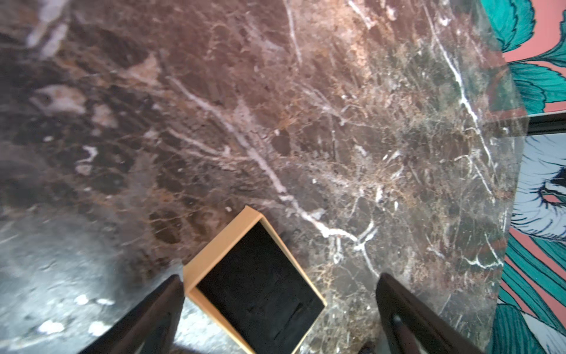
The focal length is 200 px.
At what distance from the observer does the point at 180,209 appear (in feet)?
0.365

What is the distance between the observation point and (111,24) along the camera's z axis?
0.095m

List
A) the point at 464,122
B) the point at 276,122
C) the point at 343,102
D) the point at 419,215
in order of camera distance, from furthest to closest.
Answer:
the point at 464,122
the point at 419,215
the point at 343,102
the point at 276,122

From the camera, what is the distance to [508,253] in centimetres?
41.3

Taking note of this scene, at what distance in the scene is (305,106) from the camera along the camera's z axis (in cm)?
14.9

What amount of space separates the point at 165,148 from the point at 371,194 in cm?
17.2

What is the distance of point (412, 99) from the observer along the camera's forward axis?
216mm

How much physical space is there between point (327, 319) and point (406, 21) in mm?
282

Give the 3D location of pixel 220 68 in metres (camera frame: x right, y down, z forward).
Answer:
(-0.034, -0.058, 0.119)

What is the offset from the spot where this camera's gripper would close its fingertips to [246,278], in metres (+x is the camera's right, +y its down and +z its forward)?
(-0.017, 0.004, 0.014)

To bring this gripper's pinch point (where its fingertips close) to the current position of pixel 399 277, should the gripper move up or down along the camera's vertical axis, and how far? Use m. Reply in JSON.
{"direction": "down", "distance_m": 0.055}

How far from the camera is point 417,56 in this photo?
21.9cm

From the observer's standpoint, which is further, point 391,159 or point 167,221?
point 391,159

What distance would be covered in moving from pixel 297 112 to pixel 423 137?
0.174 metres

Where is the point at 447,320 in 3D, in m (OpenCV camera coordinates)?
(0.228, 0.187, 0.267)

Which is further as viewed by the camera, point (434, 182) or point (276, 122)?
point (434, 182)

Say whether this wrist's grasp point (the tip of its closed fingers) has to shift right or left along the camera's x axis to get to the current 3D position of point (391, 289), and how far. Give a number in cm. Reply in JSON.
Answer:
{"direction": "right", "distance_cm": 4.8}

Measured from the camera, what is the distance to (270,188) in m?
0.137

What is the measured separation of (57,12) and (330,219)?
0.622 ft

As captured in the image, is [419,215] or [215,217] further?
[419,215]

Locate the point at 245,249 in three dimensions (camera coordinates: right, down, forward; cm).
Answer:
(-1.8, 4.0, 10.9)

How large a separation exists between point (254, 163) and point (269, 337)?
0.319 feet

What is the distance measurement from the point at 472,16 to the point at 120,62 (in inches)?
16.91

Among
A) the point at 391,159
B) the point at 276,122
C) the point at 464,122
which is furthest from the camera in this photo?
the point at 464,122

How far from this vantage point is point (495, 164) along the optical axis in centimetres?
33.8

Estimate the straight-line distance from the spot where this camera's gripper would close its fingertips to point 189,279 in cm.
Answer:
4.4

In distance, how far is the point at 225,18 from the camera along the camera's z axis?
12.0 cm
